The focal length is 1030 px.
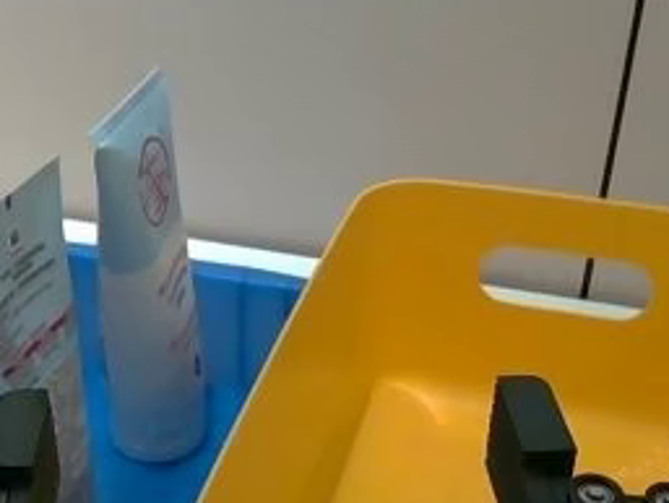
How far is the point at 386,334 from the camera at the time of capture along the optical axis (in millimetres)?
483

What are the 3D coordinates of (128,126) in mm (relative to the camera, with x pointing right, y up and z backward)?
(-79, 48, -387)

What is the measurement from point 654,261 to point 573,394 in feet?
0.246

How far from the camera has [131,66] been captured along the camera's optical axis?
63.5 centimetres

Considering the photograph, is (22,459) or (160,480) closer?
(22,459)

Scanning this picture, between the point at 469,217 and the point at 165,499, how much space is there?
7.22 inches

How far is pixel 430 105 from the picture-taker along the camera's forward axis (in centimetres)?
60.8

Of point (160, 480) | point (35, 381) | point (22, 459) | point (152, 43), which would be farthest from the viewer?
point (152, 43)

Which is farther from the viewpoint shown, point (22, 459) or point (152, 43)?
point (152, 43)

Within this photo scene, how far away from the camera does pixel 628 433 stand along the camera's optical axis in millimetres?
455

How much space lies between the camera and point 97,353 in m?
0.524

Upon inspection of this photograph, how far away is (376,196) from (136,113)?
0.371 ft

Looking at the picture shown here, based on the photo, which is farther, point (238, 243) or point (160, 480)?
point (238, 243)

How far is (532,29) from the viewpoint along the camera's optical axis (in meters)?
0.573

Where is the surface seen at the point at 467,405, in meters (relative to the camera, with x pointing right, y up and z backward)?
(0.061, -0.072, -0.481)

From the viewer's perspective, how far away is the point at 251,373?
521 millimetres

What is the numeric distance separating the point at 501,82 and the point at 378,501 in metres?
0.267

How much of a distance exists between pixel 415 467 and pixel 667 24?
0.901 ft

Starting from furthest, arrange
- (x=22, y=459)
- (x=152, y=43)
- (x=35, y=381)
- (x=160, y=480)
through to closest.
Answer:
(x=152, y=43) → (x=160, y=480) → (x=35, y=381) → (x=22, y=459)

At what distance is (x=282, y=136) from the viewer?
2.090 feet

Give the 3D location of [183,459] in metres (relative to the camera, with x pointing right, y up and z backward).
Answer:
(-0.072, -0.099, -0.477)

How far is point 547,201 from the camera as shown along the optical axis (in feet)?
1.393

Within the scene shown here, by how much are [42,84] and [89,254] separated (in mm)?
200
